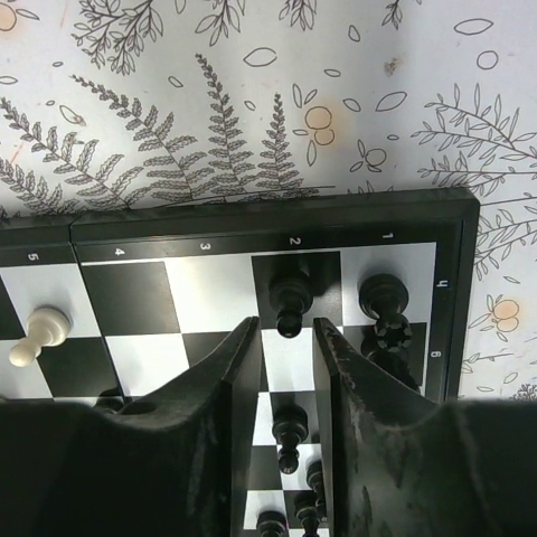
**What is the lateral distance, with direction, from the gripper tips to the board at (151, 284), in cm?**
left: 4.9

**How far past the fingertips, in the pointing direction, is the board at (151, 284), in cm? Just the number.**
2.0

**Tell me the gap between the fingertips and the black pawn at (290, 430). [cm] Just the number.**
5.9

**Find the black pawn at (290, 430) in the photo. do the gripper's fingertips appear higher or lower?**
higher

